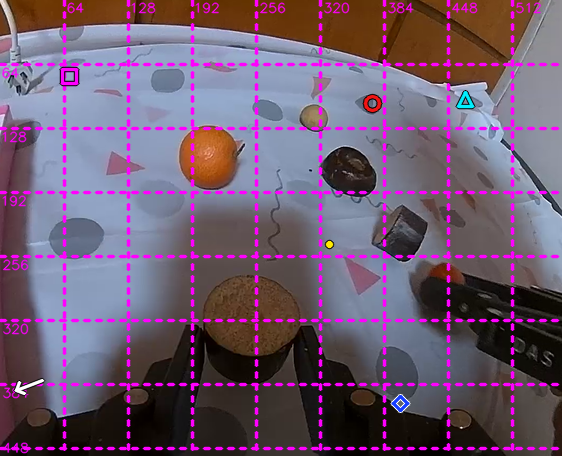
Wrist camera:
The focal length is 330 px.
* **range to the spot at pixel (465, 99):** 539 mm
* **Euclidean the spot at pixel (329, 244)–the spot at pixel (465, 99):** 541 mm
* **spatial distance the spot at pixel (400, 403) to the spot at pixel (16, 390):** 182 mm
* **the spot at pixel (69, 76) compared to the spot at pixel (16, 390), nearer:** the spot at pixel (16, 390)
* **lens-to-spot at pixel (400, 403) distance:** 145 mm
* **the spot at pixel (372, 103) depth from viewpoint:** 380 mm
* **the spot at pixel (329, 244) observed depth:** 209 mm
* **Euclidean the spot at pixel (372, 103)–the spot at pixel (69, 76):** 350 mm
